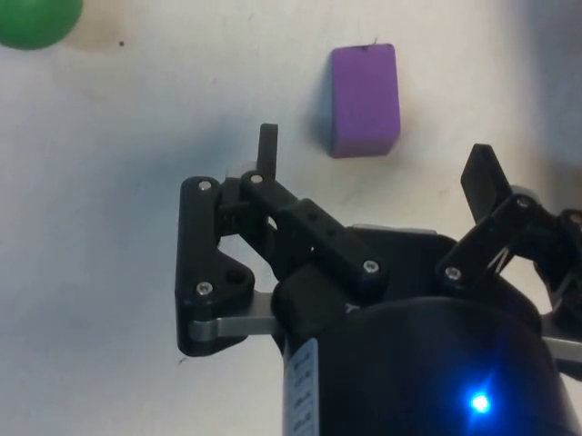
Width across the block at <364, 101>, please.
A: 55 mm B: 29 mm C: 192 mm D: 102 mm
B
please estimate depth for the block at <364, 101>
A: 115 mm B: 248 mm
B
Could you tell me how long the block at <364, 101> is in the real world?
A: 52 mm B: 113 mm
A
